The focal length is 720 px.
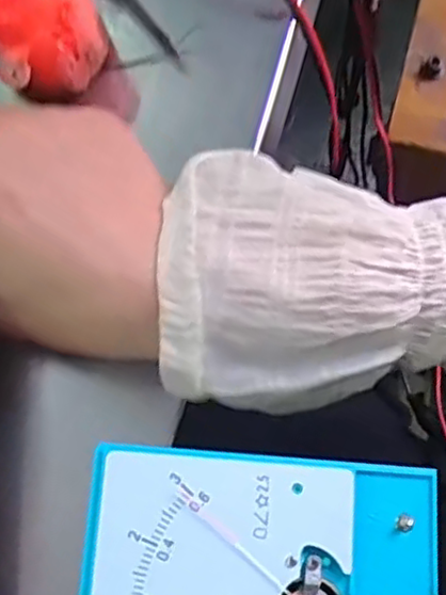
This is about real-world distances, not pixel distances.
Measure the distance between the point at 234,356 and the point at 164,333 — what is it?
0.085 feet

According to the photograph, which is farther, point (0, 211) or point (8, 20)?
point (8, 20)

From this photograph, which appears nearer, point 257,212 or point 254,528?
point 254,528

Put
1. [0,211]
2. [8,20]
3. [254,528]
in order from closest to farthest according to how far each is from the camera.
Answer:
[254,528]
[0,211]
[8,20]

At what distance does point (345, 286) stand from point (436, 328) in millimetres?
41

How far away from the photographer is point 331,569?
21.8 centimetres

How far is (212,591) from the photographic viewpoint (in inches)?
8.22

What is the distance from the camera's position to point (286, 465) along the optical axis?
22.7 centimetres

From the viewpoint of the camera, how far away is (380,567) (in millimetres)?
220

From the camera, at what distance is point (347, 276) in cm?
24.7

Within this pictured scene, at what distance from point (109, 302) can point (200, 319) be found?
3.0 centimetres

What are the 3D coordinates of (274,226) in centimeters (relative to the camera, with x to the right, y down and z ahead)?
(1.9, -2.4, 25.7)

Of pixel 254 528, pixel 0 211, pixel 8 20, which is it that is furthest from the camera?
pixel 8 20

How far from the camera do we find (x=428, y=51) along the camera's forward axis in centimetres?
44.7

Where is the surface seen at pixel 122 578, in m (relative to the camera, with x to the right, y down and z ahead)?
(-0.030, 0.083, 0.207)

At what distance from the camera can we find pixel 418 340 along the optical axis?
26.1 cm

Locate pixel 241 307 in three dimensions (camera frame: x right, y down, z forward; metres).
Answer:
(0.007, 0.004, 0.245)

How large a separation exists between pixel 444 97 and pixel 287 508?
0.997 feet

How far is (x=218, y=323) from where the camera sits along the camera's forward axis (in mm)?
246

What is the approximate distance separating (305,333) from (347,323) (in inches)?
0.58

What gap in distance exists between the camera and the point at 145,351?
0.252m

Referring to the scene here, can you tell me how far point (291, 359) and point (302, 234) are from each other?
44 mm
